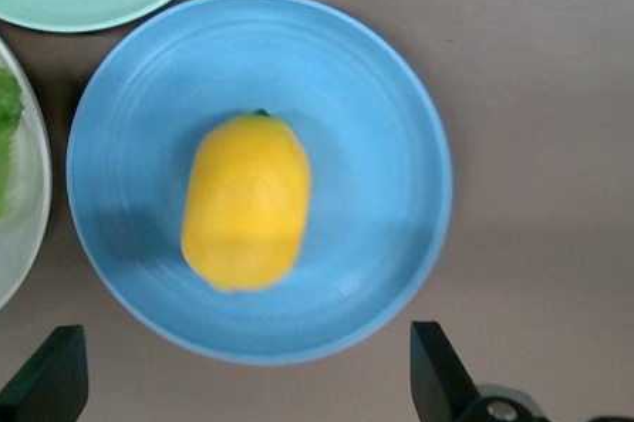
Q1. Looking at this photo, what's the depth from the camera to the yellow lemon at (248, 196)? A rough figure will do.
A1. 25 cm.

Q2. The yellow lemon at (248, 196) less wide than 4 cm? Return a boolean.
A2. False

